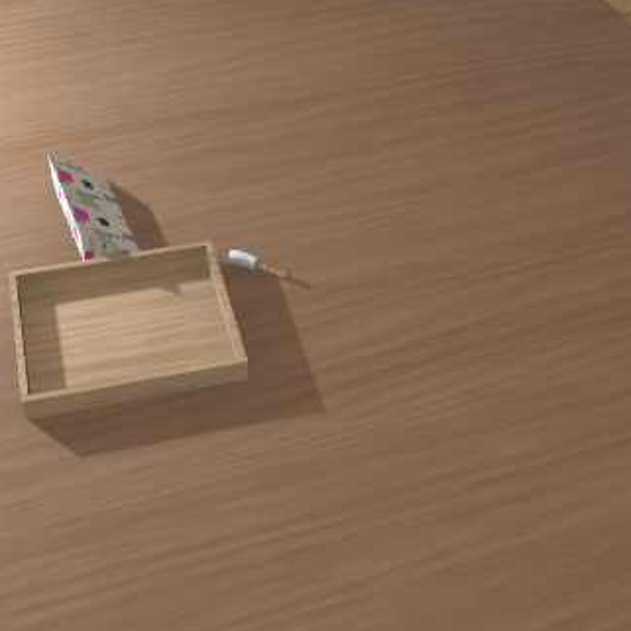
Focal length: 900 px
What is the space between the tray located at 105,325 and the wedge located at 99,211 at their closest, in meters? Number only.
0.01
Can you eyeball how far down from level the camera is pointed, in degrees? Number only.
48
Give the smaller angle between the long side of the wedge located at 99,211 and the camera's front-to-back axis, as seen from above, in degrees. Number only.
29
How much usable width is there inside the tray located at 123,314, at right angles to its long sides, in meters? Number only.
0.13
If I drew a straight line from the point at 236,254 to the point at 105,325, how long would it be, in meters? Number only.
0.14
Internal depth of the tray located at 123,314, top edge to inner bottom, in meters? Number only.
0.02
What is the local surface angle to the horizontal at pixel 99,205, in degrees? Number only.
41
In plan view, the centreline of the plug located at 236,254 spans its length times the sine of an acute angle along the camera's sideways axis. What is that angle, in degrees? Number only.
67
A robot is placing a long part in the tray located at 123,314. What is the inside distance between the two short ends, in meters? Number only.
0.16
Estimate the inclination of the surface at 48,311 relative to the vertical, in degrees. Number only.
90
